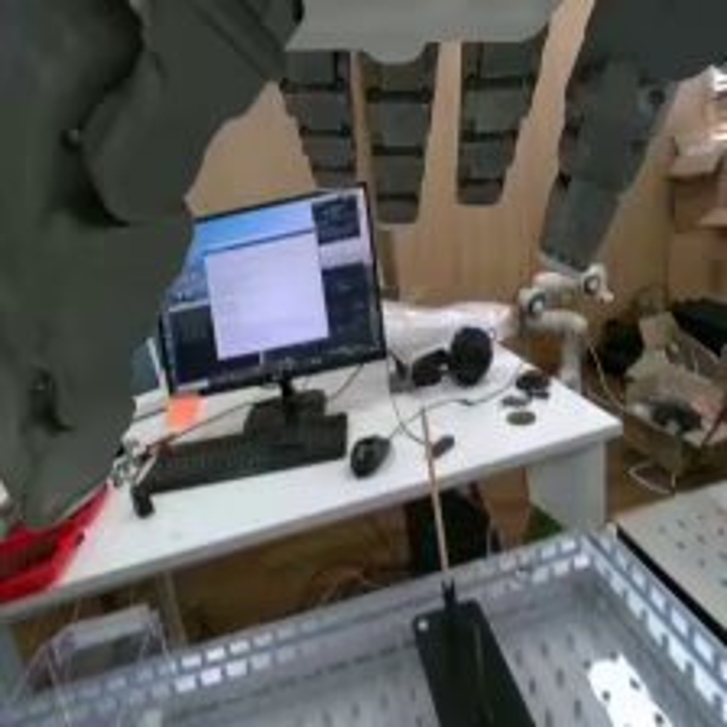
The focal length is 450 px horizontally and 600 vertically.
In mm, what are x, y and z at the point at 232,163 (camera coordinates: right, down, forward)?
(-778, -854, 2533)

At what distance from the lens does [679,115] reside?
2.90 m

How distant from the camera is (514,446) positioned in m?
0.83

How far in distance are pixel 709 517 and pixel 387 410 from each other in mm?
654

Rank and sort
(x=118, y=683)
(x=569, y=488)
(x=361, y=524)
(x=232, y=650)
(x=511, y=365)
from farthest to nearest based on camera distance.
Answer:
(x=361, y=524), (x=511, y=365), (x=569, y=488), (x=232, y=650), (x=118, y=683)

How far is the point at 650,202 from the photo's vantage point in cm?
300.3

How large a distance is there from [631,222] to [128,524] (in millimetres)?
3267

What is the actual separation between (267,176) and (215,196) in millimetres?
309

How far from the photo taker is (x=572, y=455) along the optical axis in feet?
2.77

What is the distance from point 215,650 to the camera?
456 mm

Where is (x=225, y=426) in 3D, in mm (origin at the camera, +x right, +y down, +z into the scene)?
(-360, 123, 1123)

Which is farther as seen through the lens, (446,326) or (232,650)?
(446,326)

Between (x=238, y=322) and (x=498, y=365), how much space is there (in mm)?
674

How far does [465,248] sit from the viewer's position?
277.8cm

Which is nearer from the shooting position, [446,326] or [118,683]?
[118,683]

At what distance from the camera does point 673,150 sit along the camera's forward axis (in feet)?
9.74

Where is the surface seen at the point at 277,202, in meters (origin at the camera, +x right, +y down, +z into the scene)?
(-0.218, -0.289, 1.070)

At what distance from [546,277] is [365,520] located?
5.374 ft

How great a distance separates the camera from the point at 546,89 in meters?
2.72

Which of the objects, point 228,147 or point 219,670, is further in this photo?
point 228,147

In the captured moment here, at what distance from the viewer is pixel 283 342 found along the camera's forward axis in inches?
42.66

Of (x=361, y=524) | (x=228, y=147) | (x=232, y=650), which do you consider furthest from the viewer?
(x=228, y=147)

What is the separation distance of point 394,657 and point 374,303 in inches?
29.01
